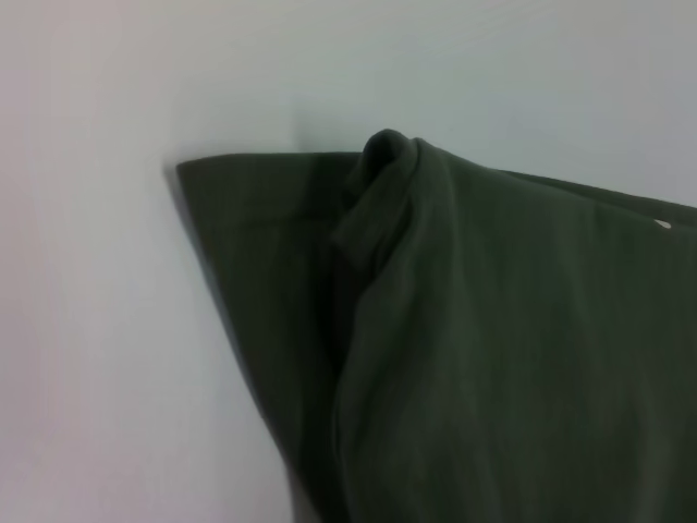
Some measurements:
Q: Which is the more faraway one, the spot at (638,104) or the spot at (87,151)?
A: The spot at (638,104)
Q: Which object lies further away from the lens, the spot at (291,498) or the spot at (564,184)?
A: The spot at (564,184)
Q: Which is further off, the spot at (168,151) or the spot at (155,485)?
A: The spot at (168,151)
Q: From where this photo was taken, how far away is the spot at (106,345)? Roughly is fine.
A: Roughly 16 centimetres
